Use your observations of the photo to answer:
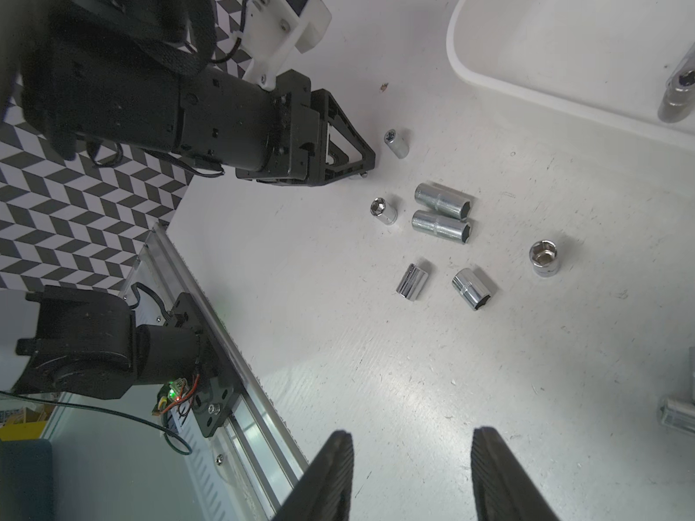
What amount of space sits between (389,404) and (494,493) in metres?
0.167

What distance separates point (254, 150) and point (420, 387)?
0.204 m

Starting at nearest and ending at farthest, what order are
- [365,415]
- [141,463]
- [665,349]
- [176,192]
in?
[665,349] < [365,415] < [141,463] < [176,192]

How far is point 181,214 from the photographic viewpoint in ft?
1.711

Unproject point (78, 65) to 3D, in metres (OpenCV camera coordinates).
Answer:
(-0.134, -0.091, 0.170)

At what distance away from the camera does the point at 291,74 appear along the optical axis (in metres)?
0.219

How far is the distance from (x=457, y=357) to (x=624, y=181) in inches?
5.84

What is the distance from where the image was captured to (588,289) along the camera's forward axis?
0.161 m

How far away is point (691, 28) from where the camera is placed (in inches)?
6.23

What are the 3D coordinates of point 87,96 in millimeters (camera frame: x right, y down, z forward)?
(-134, -80, 175)

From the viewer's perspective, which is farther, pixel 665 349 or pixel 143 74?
pixel 143 74

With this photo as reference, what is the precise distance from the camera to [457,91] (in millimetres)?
247

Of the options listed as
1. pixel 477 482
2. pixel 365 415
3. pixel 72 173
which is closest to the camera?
pixel 477 482

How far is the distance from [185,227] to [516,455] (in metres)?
0.513

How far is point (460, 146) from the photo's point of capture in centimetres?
23.4

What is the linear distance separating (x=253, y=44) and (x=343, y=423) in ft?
0.932

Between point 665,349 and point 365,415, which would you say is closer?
point 665,349

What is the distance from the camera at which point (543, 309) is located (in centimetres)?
17.4

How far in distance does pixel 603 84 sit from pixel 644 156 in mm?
83

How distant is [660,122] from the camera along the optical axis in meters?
0.157

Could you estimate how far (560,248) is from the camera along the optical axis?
17.5 cm

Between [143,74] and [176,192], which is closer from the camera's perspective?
[143,74]

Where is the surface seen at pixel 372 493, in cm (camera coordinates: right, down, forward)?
(1.9, 16.2, 21.3)
